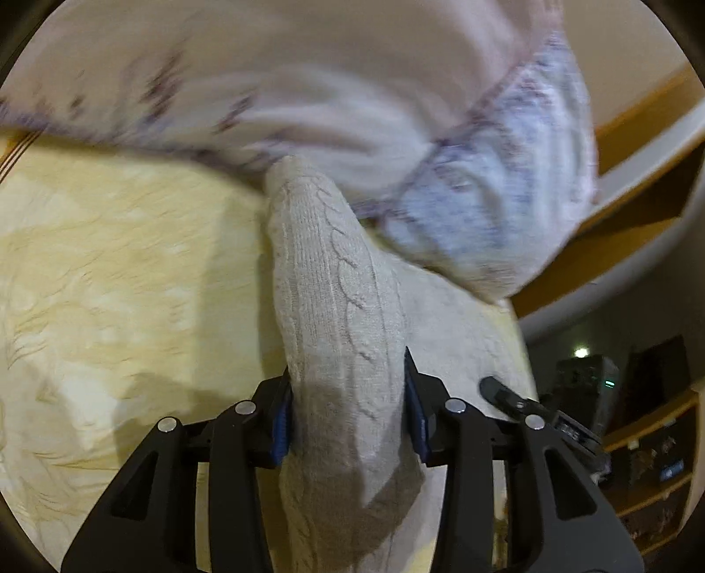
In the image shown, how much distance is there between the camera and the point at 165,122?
4.54 inches

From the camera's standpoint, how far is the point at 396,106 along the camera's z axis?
0.17 m

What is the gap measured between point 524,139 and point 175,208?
31.5 cm

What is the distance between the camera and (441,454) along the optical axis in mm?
66

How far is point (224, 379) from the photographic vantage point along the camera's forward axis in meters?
0.12

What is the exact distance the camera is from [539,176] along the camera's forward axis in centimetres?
24.5

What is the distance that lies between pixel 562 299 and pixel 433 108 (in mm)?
1780

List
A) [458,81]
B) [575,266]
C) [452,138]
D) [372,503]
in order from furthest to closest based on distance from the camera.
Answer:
[575,266] → [452,138] → [458,81] → [372,503]

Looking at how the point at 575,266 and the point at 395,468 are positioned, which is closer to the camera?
the point at 395,468

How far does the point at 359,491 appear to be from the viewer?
3.04 inches

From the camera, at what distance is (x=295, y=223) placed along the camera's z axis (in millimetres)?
122

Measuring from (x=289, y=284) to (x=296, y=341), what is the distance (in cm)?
2.4

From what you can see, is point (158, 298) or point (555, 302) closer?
point (158, 298)

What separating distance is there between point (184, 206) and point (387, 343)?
0.14 m

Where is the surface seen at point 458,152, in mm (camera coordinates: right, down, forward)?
(108, -134, 235)

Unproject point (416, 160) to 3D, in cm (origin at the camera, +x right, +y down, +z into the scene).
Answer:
(5.9, -11.3, 22.3)

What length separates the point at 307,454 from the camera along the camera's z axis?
8.4 cm
